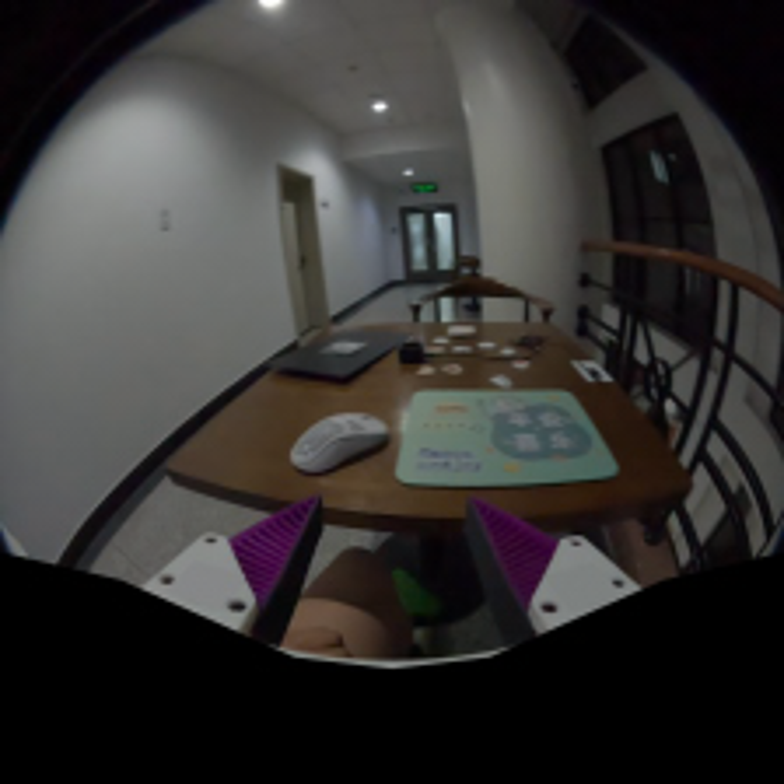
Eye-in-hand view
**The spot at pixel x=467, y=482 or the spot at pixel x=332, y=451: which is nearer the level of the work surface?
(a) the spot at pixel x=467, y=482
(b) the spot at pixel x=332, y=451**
a

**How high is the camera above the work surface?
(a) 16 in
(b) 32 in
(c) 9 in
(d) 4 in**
c

